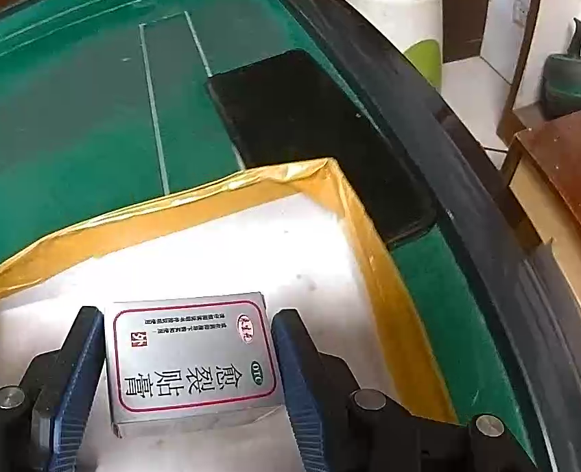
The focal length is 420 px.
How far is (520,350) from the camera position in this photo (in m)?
0.163

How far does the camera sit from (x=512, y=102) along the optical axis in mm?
1118

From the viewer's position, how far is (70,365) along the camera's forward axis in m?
0.082

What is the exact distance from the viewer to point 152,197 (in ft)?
0.742

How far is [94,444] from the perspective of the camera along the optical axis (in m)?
0.141

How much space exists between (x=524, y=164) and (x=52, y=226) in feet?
2.830

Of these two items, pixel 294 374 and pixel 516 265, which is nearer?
pixel 294 374

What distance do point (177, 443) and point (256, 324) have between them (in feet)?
0.226

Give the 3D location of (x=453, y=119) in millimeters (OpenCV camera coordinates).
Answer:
(104, -69, 243)

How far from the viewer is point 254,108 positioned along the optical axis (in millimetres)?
250

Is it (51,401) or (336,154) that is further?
(336,154)

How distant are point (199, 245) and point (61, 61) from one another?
0.283m

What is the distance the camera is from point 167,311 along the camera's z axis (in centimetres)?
11.0

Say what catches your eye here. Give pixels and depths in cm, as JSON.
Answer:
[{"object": "silver box", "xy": [193, 360], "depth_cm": 10.6}, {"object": "yellow-rimmed tray", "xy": [357, 209], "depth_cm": 14.8}]

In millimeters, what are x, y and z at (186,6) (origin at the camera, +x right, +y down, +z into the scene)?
(-89, -219, 353)

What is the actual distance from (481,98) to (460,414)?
1.424 m

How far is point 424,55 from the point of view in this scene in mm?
990

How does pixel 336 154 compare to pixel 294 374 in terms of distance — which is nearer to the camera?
pixel 294 374
